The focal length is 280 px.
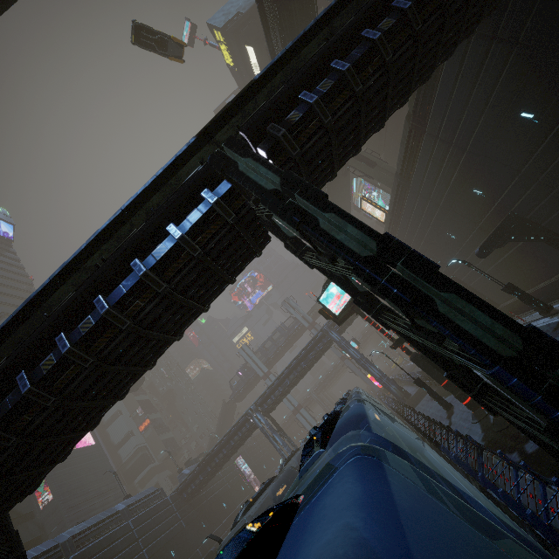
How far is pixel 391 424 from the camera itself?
10242 mm

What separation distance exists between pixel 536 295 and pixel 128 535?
39296 mm

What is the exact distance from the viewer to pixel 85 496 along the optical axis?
36750 mm

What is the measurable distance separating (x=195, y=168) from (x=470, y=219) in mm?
22008

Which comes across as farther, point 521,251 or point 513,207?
point 521,251

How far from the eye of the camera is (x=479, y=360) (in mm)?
4941

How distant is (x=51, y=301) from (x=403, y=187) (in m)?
26.3

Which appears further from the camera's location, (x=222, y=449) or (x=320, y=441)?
(x=222, y=449)

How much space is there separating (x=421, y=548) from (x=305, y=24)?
104 feet

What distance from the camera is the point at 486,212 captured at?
2028cm

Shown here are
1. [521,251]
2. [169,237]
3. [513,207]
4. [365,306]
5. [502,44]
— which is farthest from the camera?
[521,251]

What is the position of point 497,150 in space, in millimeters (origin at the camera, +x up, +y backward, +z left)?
(7397, -16047, -12512)

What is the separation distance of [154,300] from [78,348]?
2192 mm

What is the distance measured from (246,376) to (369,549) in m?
60.8

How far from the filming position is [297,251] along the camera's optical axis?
9.27 meters

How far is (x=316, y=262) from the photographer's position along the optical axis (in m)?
8.30

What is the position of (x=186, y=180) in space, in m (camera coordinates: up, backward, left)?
(2.79, -7.86, 2.62)

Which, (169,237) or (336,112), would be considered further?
(336,112)

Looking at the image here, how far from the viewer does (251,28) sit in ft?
137

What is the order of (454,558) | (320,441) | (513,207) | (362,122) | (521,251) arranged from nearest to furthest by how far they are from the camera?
(454,558), (320,441), (362,122), (513,207), (521,251)

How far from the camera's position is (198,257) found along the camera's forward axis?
7637 millimetres

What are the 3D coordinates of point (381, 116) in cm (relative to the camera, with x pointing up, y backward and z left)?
(581, -996, -363)

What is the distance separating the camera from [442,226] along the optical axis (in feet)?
81.3
